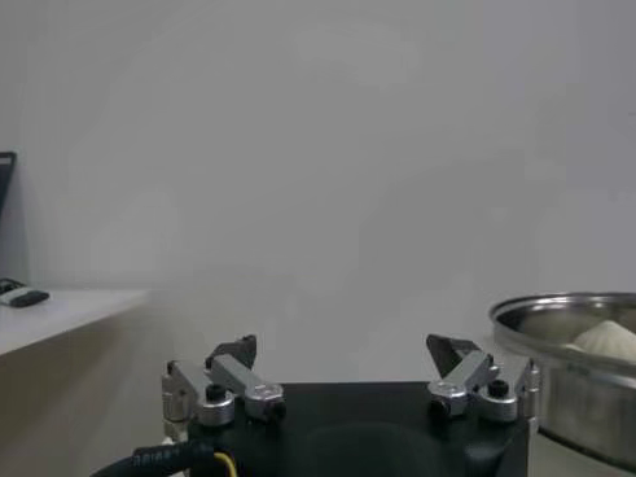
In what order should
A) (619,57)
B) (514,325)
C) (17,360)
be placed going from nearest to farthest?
(514,325) < (619,57) < (17,360)

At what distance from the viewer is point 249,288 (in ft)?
2.269

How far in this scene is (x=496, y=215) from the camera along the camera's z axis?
647 mm

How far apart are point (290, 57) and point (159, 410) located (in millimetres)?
620

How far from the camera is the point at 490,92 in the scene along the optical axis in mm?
636

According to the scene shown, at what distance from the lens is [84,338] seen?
0.720m

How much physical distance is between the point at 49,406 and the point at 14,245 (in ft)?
0.932

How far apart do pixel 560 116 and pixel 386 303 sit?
1.260 ft

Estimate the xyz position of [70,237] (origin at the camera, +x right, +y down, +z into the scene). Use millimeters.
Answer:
(-415, -1, 712)

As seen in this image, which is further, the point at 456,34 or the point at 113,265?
the point at 113,265

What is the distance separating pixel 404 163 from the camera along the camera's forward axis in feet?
2.147

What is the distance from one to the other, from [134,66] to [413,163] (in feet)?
1.551

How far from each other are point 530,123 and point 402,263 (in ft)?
0.931

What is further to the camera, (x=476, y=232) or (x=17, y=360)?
(x=17, y=360)

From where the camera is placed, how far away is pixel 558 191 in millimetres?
636

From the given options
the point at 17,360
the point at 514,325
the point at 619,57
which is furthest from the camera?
the point at 17,360

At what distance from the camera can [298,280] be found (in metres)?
0.684

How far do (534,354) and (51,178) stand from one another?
29.45 inches

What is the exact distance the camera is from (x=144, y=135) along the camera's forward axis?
0.690 metres

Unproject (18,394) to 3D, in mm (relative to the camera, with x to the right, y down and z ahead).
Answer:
(-522, 272, 736)

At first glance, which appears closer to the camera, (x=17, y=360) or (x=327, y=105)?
(x=327, y=105)

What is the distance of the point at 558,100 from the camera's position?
0.627m

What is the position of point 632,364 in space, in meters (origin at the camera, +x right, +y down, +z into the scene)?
(0.209, 0.084, 0.277)
